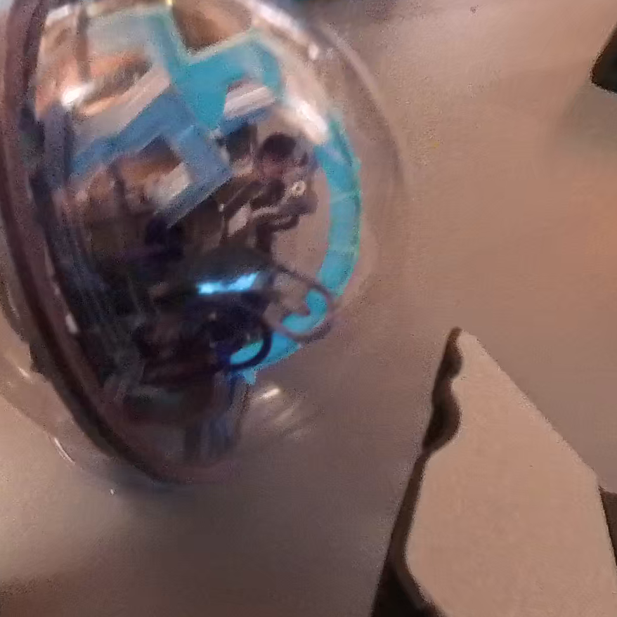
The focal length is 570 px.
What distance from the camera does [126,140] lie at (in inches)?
5.02

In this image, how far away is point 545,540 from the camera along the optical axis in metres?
0.081

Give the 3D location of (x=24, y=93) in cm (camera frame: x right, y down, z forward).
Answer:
(-6.3, -4.7, 11.9)

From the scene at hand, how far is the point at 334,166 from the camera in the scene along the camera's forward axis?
0.156 metres

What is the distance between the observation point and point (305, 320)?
15.5cm

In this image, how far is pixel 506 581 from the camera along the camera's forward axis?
0.241ft

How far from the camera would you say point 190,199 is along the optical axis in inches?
5.24

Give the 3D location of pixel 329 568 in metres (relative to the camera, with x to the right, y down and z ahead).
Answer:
(0.007, 0.108, 0.230)

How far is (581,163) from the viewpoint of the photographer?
0.411 meters

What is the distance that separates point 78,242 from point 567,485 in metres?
0.102

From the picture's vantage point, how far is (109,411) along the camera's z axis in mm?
125

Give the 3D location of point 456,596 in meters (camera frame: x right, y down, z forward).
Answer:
(0.017, 0.035, 0.070)

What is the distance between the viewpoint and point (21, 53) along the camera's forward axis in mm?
121
